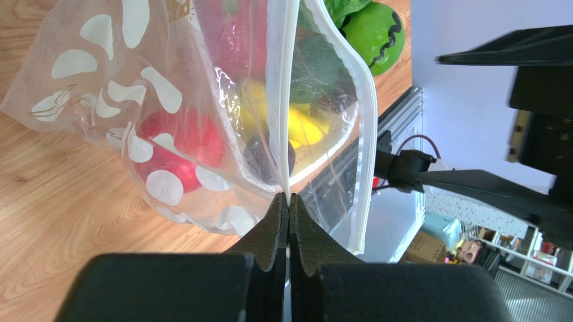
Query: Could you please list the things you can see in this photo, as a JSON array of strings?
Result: ["clear plastic bag with white spots", "red, yellow, green and dark items inside the bag", "round green object with dark markings", "wooden surface", "black gripper", "black robotic parts", "cable", "cardboard box", "shelf with assorted items"]
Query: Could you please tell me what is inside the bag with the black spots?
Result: The bag's spots are white; it holds colourful, produce-like items.
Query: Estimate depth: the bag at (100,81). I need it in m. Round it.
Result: ~0.26 m.
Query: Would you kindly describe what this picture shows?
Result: A black gripper is at the edge of a see-through bag holding colourful items on a wooden surface, with other black equipment and a cluttered background to the right.
